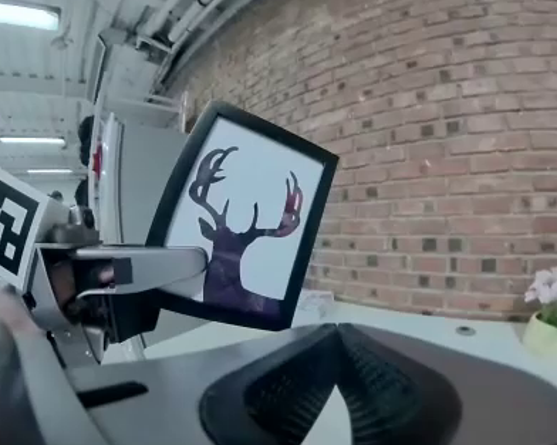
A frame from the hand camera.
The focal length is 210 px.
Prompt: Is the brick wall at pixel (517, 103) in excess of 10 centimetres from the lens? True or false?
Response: true

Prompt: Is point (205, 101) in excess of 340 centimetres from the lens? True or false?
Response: false

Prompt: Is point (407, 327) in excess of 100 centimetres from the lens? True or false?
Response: false

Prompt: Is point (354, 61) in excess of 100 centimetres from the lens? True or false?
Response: false

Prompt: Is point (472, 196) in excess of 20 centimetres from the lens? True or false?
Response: true

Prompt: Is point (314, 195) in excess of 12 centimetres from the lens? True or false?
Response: true

